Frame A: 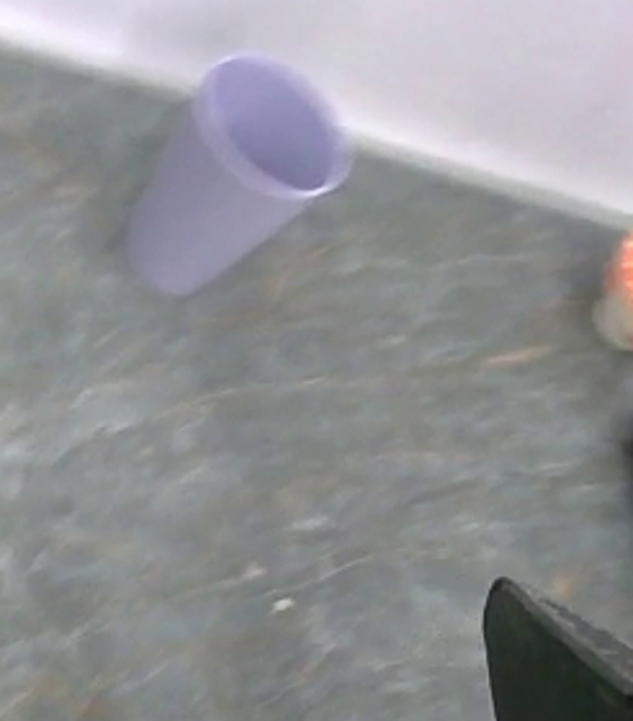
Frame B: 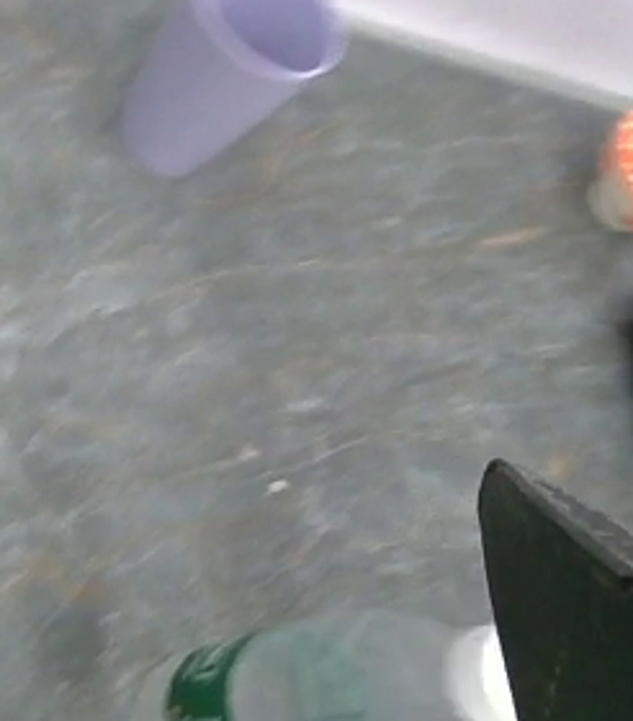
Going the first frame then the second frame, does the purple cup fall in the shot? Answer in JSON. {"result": "no"}
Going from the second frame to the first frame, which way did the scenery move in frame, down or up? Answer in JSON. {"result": "down"}
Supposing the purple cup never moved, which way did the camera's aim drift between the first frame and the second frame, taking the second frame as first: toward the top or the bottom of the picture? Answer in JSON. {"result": "the top"}
